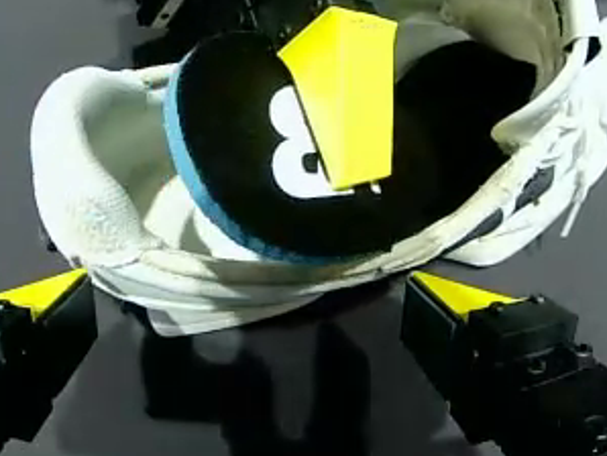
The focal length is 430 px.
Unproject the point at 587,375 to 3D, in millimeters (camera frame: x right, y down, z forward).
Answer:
(51, 30, 64)

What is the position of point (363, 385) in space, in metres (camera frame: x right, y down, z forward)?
(0.028, 0.073, 0.188)

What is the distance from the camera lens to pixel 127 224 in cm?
10.1

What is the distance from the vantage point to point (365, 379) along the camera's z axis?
0.19 m

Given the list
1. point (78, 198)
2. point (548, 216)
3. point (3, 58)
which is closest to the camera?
point (78, 198)

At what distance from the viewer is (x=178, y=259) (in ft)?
0.35

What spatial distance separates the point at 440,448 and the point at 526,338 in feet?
0.47

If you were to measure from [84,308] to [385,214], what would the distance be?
0.08 m

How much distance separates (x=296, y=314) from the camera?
0.19 meters

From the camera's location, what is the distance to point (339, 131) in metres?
0.09

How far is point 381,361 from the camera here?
0.626ft

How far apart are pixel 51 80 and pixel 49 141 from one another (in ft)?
0.53

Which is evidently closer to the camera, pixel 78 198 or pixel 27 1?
pixel 78 198

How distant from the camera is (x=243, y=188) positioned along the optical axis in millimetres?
89

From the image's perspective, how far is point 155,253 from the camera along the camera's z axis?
0.10 meters

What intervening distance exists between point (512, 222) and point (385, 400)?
0.10m

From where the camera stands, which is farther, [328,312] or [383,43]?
[328,312]

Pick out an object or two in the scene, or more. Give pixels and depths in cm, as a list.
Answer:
- insole [241, 147]: 9.1 cm
